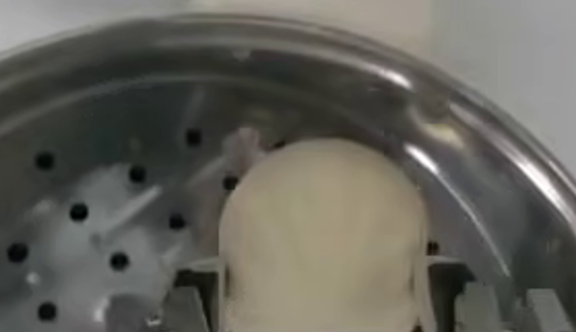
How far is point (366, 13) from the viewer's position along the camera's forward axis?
267mm

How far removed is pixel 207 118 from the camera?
0.847 ft

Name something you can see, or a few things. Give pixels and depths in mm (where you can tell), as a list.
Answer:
- baozi (323,234)
- steamer (554,203): 225 mm

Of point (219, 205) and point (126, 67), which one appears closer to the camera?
point (126, 67)

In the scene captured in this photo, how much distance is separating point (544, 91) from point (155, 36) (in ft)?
0.982

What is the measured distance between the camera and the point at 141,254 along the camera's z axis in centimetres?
25.4

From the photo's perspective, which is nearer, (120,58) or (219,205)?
(120,58)

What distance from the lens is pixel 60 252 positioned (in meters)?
0.248

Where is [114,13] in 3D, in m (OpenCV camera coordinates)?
(-0.103, -0.090, 0.399)

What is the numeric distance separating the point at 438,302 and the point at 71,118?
0.460 ft

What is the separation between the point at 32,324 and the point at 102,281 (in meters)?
0.027

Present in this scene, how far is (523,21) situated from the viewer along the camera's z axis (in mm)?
443

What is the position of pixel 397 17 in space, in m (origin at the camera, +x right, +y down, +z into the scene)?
(0.044, -0.059, 0.270)

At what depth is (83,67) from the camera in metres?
0.229

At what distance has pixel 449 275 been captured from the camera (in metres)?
0.207

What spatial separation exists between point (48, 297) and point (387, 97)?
0.138 m

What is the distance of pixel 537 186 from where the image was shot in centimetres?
22.5

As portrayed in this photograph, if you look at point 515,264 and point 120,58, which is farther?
point 515,264
